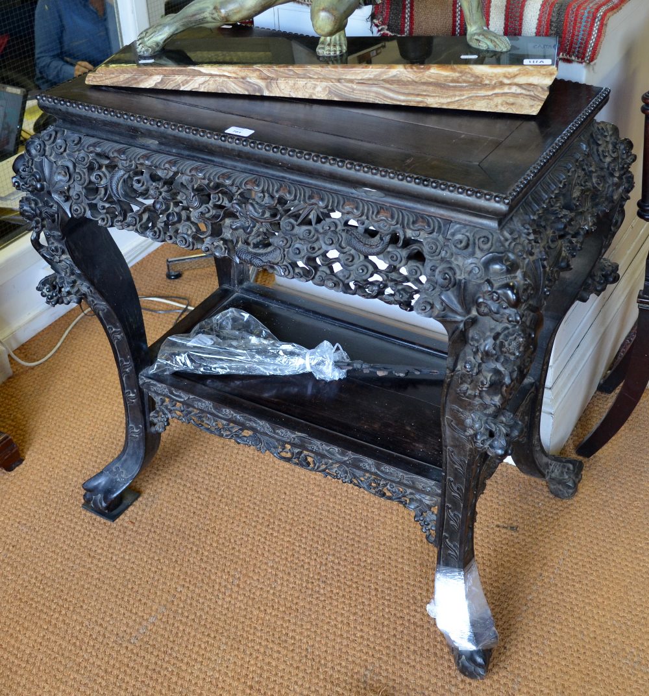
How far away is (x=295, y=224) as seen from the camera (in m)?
1.01

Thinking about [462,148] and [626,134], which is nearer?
[462,148]

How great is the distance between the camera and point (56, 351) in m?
2.03

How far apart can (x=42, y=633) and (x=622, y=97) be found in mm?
1439

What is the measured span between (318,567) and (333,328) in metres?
0.47

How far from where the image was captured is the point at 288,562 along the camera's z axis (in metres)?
1.50

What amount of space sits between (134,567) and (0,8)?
129cm

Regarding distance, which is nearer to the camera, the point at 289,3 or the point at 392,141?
the point at 392,141

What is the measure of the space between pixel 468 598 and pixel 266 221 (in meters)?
0.70

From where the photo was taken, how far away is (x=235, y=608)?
55.9 inches

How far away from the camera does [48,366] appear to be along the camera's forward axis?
1990 mm

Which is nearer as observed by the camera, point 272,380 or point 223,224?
point 223,224

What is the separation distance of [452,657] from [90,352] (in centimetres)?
120

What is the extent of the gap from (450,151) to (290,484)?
90 centimetres

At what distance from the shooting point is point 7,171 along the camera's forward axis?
6.54ft

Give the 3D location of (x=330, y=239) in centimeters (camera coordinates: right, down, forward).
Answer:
(1, -14, 98)

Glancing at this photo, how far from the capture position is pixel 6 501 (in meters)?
1.64

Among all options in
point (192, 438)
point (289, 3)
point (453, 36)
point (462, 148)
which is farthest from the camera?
point (192, 438)

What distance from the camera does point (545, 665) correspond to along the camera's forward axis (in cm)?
132

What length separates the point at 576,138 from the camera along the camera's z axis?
42.3 inches

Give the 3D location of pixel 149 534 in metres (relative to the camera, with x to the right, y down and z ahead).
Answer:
(-0.35, 0.37, 1.57)

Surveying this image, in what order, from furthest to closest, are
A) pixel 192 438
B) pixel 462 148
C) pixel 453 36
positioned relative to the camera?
1. pixel 192 438
2. pixel 453 36
3. pixel 462 148

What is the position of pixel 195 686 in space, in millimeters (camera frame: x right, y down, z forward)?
(-215, 563, 1304)
